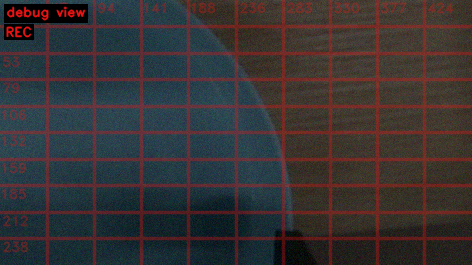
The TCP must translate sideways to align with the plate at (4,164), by five centimetres left.
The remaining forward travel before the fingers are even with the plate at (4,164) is two centimetres.
